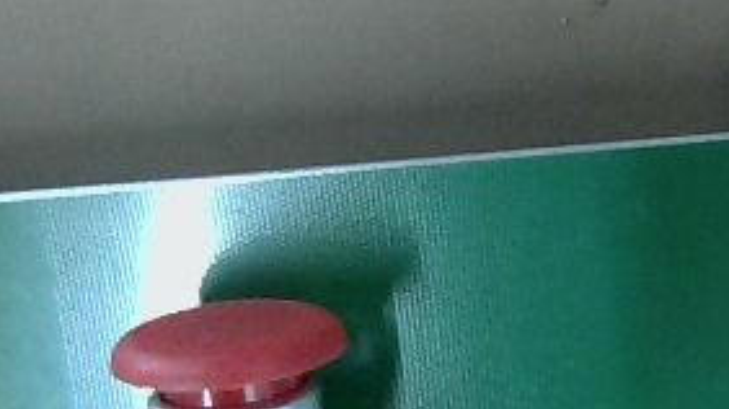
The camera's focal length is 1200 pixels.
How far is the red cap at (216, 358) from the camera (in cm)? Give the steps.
Actual size ≈ 4.0 cm
Edges: (112, 371), (348, 342)
Size in the image = √((348 - 112)² + (371 - 342)²) = 238 px
Depth = focal length × actual size / size in the image = 1200 × 4.0 / 238 = 20.2 cm
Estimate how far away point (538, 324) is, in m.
0.220
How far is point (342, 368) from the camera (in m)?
0.226
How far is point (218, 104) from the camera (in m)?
0.293
